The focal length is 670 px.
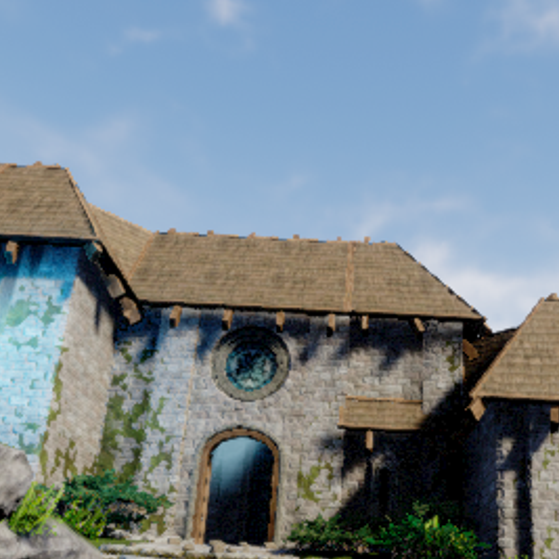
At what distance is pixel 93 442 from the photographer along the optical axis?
1602 cm

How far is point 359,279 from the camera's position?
60.1ft

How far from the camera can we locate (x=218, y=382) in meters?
16.9

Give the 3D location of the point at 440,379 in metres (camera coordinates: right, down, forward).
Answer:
(4.07, 2.58, 16.26)

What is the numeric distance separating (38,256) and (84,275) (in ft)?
3.32

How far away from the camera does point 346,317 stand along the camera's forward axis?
1724 cm

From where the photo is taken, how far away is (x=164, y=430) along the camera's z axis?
16.2m

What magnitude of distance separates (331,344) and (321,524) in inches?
184

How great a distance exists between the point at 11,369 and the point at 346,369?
24.9 feet

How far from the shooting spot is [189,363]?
17.0m

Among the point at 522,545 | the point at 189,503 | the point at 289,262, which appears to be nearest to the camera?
the point at 522,545

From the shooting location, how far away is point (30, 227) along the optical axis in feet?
50.7

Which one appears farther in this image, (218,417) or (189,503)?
(218,417)

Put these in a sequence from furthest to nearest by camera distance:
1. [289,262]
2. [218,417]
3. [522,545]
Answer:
[289,262] → [218,417] → [522,545]

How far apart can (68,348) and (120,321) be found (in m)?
3.24

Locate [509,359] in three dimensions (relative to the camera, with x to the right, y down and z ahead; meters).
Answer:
(4.90, 1.74, 13.71)

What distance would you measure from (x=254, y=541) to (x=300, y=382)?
22.2 ft

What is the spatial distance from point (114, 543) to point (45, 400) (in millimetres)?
3241

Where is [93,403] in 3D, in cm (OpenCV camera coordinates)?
(-436, 305, 1605)

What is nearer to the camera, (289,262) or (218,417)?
(218,417)

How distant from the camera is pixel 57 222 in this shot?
15.6 m

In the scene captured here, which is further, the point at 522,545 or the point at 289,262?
the point at 289,262

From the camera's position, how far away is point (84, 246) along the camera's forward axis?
1514 cm
